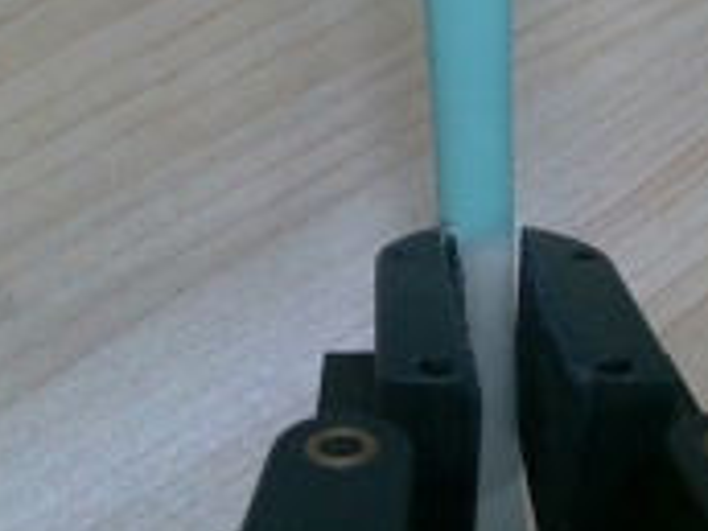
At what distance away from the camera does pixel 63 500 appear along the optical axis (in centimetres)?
14.1

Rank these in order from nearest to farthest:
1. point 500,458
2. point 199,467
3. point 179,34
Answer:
point 500,458 < point 199,467 < point 179,34

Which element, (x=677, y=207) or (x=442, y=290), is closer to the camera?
(x=442, y=290)

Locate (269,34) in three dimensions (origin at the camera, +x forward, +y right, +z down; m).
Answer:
(0.164, -0.015, -0.042)

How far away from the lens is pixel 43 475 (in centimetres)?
14.2

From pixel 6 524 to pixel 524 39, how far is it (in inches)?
4.73

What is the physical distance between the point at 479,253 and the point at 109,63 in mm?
94

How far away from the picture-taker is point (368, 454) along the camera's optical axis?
2.78 inches

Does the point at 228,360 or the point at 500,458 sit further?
the point at 228,360

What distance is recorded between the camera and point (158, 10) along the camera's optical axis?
0.546 feet

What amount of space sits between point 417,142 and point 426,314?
0.077 m

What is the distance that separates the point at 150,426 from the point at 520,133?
3.16 inches

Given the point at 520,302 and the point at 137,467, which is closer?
the point at 520,302

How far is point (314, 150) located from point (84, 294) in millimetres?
46

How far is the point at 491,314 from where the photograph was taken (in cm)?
9.9

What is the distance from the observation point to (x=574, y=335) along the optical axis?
0.268 ft

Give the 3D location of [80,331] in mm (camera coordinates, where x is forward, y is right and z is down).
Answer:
(149, -45, 11)

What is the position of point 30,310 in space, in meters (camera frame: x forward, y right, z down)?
(0.150, -0.053, 0.007)

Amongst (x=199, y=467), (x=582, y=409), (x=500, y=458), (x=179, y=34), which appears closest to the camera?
(x=582, y=409)

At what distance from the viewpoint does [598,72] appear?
161mm

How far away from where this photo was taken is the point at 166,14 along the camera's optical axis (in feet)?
0.545

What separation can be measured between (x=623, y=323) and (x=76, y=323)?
0.319ft

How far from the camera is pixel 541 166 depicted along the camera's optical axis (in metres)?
0.156
